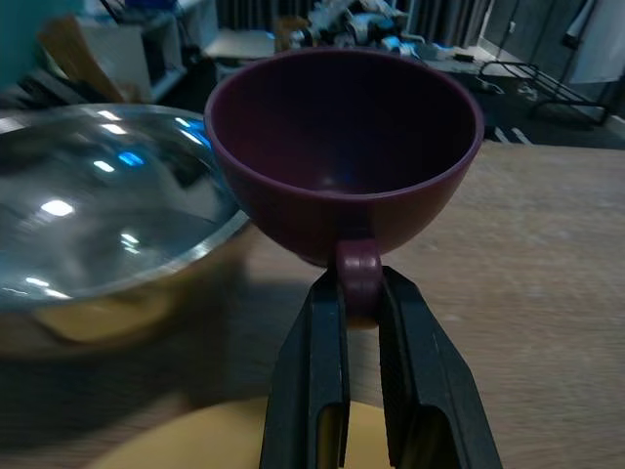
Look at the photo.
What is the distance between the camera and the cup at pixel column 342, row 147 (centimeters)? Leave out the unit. 17
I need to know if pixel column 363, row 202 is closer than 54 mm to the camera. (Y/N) N
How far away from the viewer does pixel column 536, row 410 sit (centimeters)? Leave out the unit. 17
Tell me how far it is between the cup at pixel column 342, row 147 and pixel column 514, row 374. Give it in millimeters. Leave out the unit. 129
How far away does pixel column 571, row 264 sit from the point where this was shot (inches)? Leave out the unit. 10
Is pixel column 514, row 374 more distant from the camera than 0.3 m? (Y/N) N
